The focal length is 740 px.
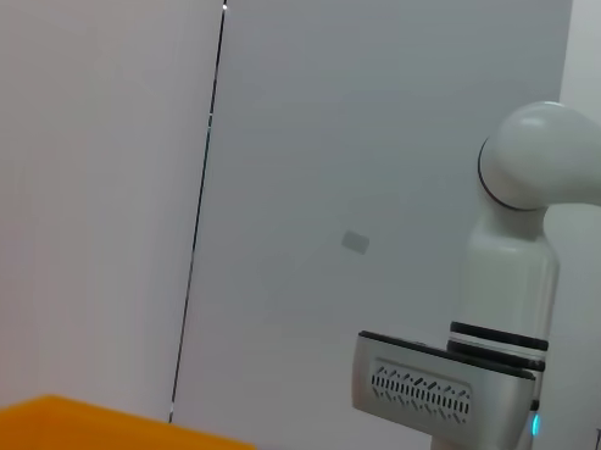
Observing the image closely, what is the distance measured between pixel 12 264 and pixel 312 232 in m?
0.358

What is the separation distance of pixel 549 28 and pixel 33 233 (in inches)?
22.25

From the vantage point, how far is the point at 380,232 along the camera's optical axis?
0.845m

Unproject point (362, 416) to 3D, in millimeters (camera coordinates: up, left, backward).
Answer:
(-216, -70, -844)

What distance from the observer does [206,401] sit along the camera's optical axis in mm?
894

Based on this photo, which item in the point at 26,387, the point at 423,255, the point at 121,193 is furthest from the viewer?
the point at 423,255

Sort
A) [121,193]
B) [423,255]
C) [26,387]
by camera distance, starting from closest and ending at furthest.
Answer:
[26,387] < [121,193] < [423,255]

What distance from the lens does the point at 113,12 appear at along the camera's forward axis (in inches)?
27.13

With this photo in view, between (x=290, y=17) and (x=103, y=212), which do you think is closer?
(x=103, y=212)

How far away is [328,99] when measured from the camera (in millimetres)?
862

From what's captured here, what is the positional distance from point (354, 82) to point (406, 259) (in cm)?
21.3

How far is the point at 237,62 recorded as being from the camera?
890mm

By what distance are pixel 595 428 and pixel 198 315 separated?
2.002 metres

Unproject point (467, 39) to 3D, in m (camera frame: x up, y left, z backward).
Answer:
(0.206, -0.185, -0.821)

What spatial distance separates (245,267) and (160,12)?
0.306 m

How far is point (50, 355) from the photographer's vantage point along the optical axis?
2.198 ft

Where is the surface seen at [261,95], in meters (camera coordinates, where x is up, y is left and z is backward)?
(0.154, 0.047, -0.883)

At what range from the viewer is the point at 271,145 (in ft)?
2.886

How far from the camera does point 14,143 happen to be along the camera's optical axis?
59.0 cm

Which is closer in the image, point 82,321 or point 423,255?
point 82,321

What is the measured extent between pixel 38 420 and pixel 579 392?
226.0cm

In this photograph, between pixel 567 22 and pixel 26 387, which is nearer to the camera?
pixel 26 387

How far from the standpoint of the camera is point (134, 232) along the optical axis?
2.535 feet
